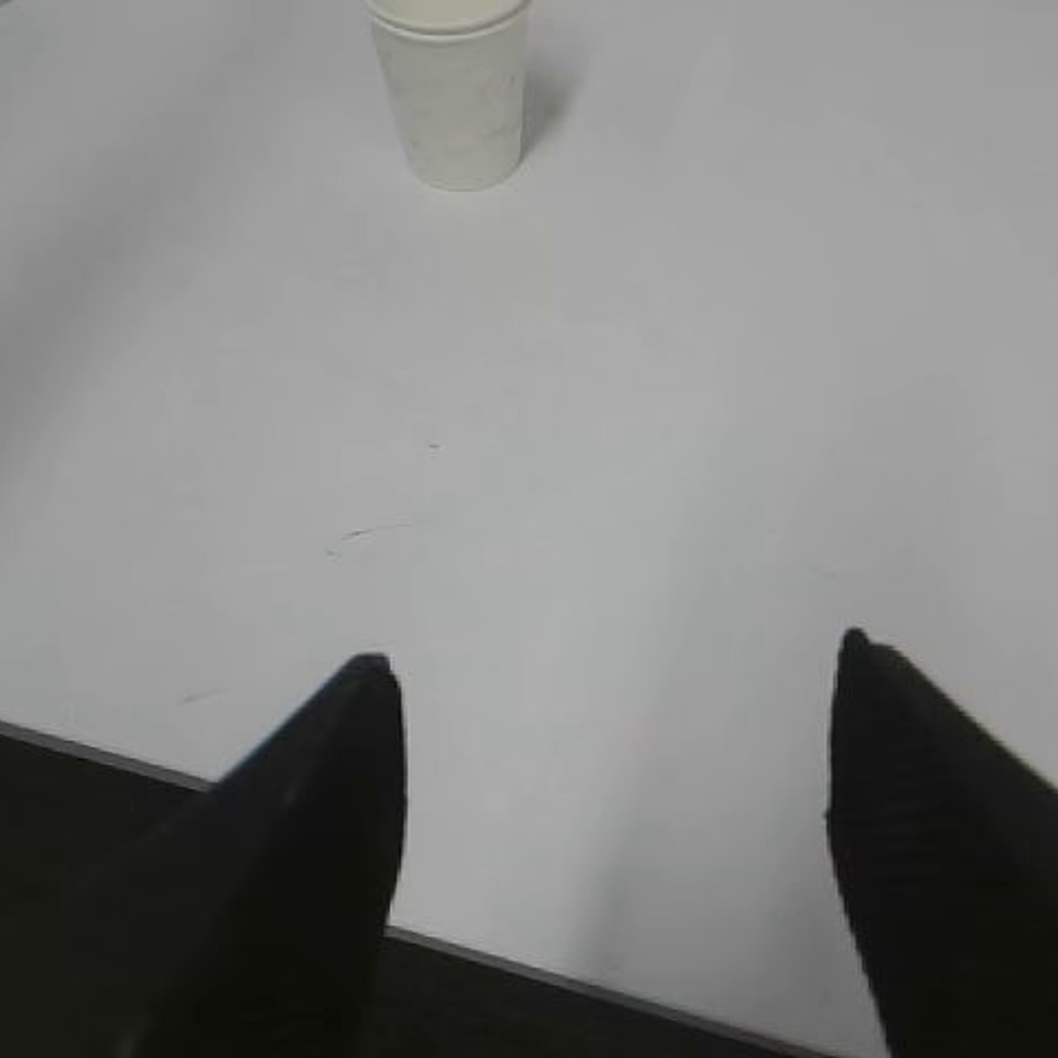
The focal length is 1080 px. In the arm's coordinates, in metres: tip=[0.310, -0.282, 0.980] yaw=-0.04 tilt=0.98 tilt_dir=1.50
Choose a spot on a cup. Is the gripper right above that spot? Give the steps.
Cup: pixel (450, 84)
Spot straight below the gripper: (565, 984)
Offset right in the image ≈ -0.051 m
Offset up in the image ≈ 0.328 m
Image right, in the arm's axes = (cos(yaw), sin(yaw)) = (cos(-0.04), sin(-0.04)) = (0.999, -0.040)
Image up, in the arm's axes = (-sin(yaw), cos(yaw)) = (0.040, 0.999)
Move = offset right × image right + offset up × image up = -0.051 × (0.999, -0.040) + 0.328 × (0.040, 0.999) = (-0.038, 0.330) m
Goal = tip + move = (0.310, -0.282) + (-0.038, 0.330) = (0.272, 0.048) m
Length of the move = √((-0.038)² + 0.330²) = 0.332 m
Lined up (within 0.02 m)? 0.332 ≥ 0.02, so no
